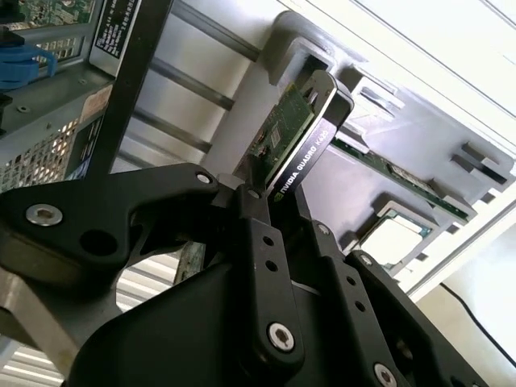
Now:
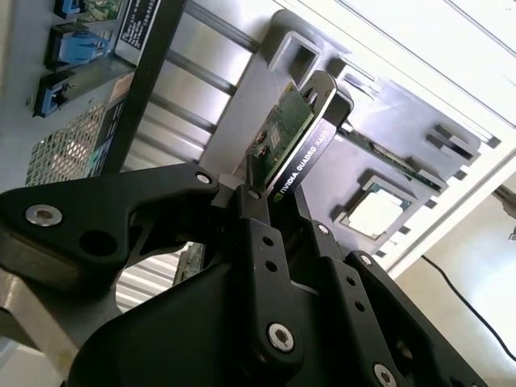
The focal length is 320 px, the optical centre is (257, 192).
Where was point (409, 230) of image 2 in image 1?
[426, 256]
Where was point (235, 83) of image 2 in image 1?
[231, 95]
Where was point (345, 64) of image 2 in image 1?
[361, 75]
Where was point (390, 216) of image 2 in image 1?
[408, 245]
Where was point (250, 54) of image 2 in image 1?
[248, 62]
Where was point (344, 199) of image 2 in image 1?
[356, 225]
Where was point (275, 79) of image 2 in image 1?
[278, 91]
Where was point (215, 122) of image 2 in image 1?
[209, 140]
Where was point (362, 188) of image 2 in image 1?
[377, 214]
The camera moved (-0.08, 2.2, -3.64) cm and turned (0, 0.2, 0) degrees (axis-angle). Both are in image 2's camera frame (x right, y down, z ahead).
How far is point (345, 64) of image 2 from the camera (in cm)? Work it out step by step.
Match in image 1: (361, 75)
Lens distortion: small
Corrected for the turn = (361, 75) rotated by (0, -0.2, 0) degrees = (360, 75)
Disparity in x = 360 − 345 = 15 px
Pixels from centre = 360 − 257 = 103 px
Depth = (focal length × move right − pixels from centre × move ahead) ÷ disparity = (320 × (-0.08) − 103 × (-3.64)) ÷ 15 = (-25.6 − (-374.92)) ÷ 15 = 349.32 ÷ 15 = 23.3 cm
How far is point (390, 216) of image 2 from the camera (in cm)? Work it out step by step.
Match in image 1: (408, 245)
Lens distortion: small
Corrected for the turn = (408, 245) rotated by (0, -0.2, 0) degrees = (407, 245)
Disparity in y = 245 − 216 = 29 px
Pixels from centre = 245 − 192 = 53 px
Depth = (focal length × move down − pixels from centre × move ahead) ÷ disparity = (320 × 2.2 − 53 × (-3.64)) ÷ 29 = (704 − (-192.92)) ÷ 29 = 896.92 ÷ 29 = 30.9 cm
